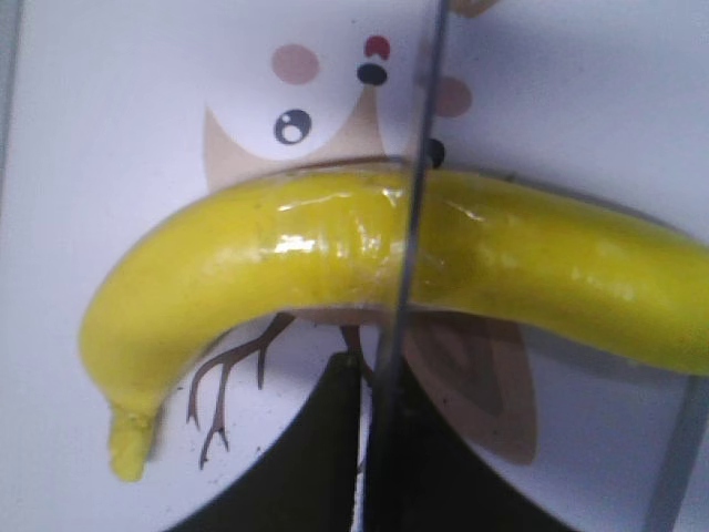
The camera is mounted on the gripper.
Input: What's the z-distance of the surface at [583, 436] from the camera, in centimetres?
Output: About 16.4 cm.
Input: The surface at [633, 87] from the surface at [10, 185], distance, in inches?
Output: It's about 7.2 in.
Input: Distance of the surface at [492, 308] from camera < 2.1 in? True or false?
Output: false
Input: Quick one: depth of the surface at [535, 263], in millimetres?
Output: It's roughly 125 mm from the lens.
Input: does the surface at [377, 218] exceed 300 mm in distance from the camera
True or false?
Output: false
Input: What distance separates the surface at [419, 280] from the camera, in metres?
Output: Estimated at 0.126 m.
